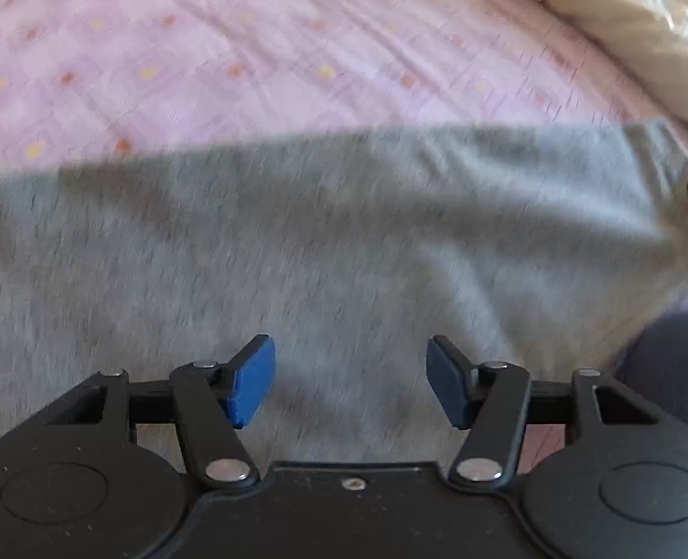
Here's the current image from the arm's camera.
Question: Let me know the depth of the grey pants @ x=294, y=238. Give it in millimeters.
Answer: Roughly 196 millimeters.

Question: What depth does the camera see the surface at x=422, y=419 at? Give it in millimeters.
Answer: Approximately 177 millimeters.

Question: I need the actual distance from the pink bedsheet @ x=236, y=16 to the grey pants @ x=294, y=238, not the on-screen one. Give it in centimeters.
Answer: The distance is about 18.6 centimeters.

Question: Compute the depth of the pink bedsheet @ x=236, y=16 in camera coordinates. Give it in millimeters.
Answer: The pink bedsheet @ x=236, y=16 sits about 253 millimeters away.

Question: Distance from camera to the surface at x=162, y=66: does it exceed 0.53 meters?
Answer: no

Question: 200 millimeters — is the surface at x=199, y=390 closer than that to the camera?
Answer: yes

